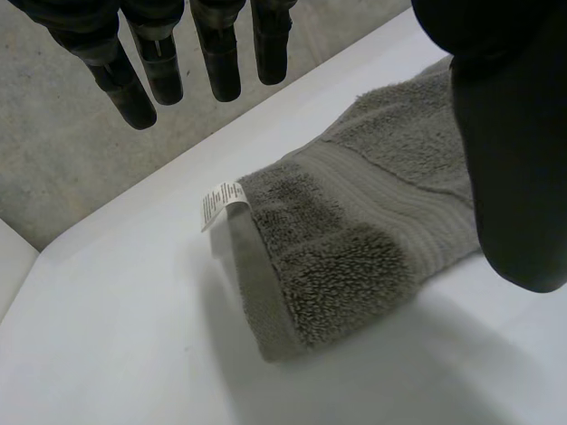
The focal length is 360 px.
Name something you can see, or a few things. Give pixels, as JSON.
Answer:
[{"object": "white label", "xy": [222, 203]}]

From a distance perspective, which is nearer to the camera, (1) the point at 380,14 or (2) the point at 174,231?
(2) the point at 174,231

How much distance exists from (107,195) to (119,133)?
0.10m

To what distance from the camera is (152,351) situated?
22.2cm

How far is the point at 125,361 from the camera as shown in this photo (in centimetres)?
22.7

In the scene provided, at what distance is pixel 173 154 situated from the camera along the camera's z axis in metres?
0.59

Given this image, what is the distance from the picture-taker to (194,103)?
0.58m

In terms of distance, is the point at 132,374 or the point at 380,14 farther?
the point at 380,14

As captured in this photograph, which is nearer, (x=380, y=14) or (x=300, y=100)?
(x=300, y=100)

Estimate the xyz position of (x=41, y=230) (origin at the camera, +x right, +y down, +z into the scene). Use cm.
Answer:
(-38.7, 2.8, 56.1)

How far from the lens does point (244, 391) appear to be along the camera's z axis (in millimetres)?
173

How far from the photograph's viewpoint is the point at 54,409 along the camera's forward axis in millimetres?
228

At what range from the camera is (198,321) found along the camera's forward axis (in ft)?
0.74

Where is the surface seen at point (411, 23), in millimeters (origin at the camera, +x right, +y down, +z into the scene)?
(203, -300, 563)

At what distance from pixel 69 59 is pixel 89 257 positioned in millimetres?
293

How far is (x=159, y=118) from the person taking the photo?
0.57m

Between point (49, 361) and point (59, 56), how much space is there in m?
0.42

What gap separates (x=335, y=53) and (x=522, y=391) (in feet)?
2.00
